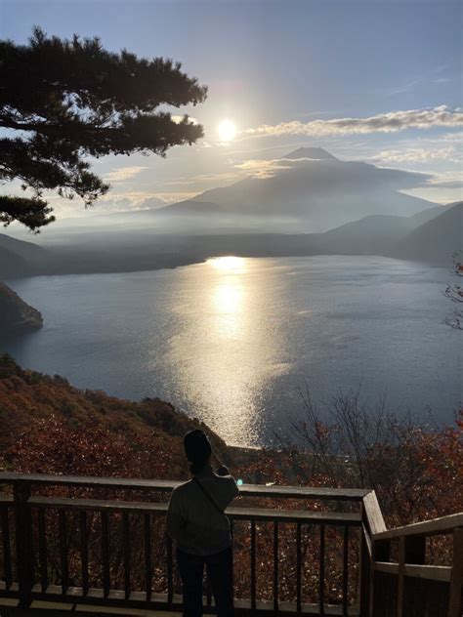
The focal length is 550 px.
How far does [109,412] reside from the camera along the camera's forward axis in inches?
1334

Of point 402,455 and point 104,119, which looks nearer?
point 104,119

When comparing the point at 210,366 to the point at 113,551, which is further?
the point at 210,366

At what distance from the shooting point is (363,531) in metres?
3.34

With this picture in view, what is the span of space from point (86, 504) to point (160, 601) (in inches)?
32.6

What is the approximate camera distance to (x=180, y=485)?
2.99m

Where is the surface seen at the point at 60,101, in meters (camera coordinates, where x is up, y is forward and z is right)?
(3.69, 9.70, -3.05)

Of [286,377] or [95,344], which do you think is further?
[95,344]

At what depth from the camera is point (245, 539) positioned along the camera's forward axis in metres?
12.0

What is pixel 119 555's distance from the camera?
628 centimetres

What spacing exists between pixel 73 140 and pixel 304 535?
26.7 ft

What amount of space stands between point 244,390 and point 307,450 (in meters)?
15.5

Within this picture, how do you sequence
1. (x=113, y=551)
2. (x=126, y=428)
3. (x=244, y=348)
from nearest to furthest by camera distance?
1. (x=113, y=551)
2. (x=126, y=428)
3. (x=244, y=348)

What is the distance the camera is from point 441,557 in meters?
6.46

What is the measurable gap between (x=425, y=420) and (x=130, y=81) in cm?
3773

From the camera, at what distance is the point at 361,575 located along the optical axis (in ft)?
11.2

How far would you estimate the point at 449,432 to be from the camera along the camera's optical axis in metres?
21.6

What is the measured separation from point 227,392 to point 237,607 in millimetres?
47170

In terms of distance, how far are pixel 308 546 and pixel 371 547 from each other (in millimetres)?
5534

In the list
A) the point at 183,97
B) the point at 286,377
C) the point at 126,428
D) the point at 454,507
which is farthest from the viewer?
the point at 286,377

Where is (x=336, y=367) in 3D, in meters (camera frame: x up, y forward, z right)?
(-6.11, 56.44, 10.86)

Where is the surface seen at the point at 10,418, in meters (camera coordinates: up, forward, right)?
(-4.49, 22.33, -9.05)

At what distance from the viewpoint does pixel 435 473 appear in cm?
1385
